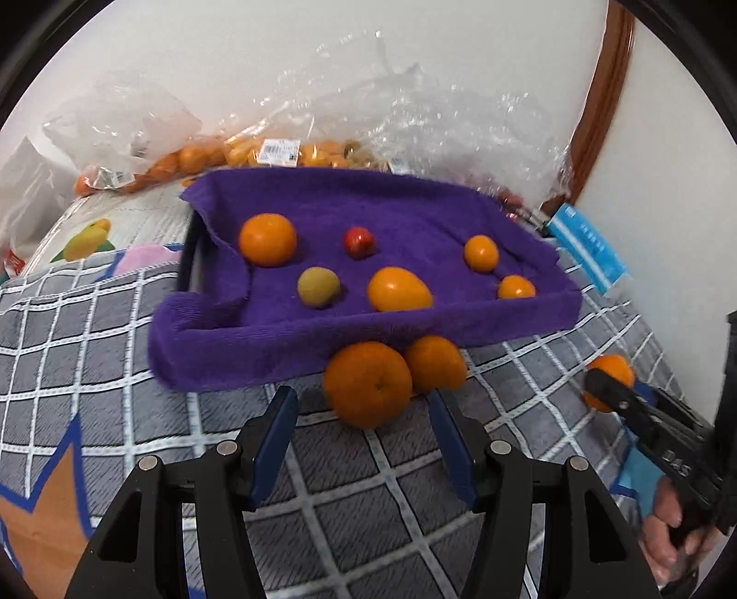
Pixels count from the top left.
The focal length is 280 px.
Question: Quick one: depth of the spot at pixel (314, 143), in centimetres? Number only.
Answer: 31.3

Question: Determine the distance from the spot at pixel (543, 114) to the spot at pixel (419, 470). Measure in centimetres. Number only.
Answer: 40.9

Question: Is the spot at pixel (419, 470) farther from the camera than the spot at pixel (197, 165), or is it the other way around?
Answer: spot at pixel (197, 165)

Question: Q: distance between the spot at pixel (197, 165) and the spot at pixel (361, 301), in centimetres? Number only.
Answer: 30.6

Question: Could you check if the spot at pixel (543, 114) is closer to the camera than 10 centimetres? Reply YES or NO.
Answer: NO

